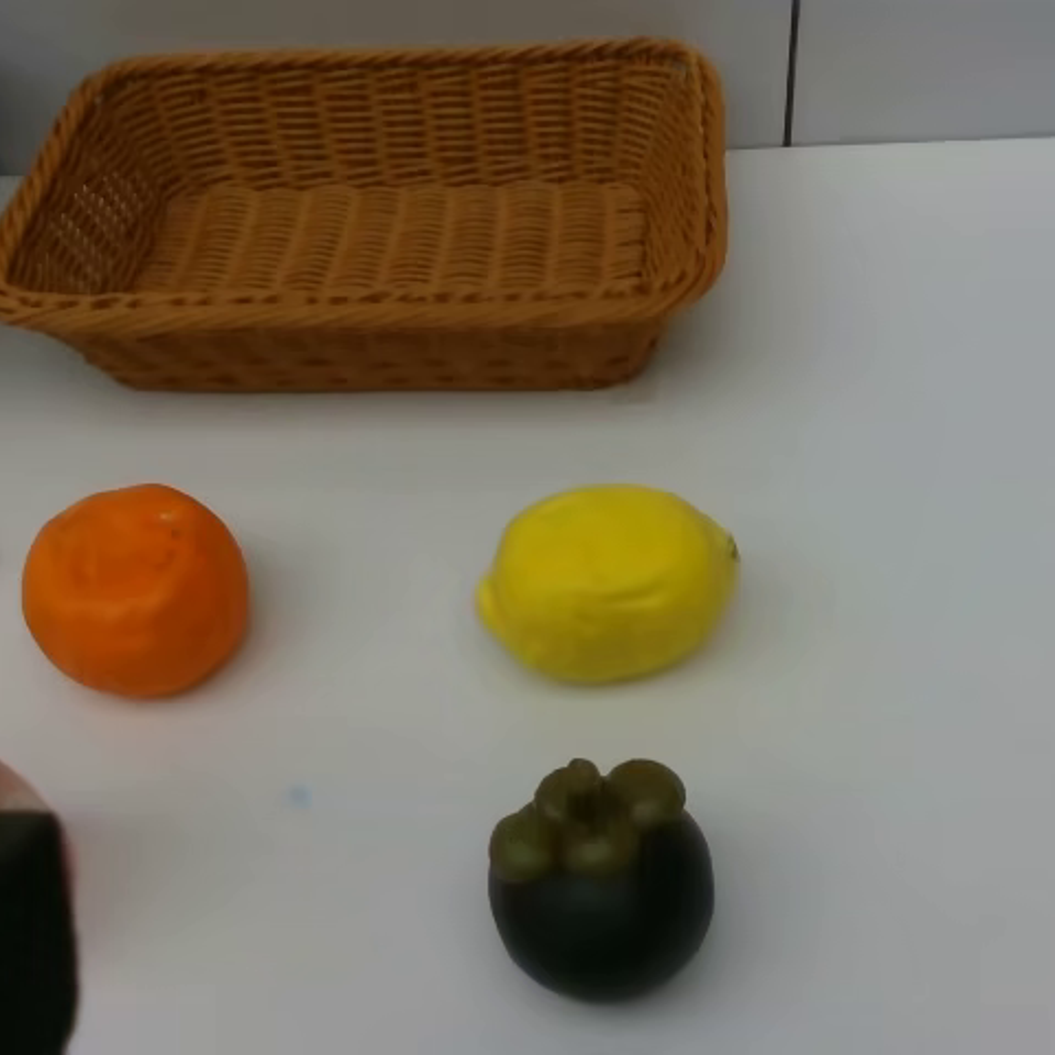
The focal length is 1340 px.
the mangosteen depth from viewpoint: 35.6 cm
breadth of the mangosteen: 6.1 cm
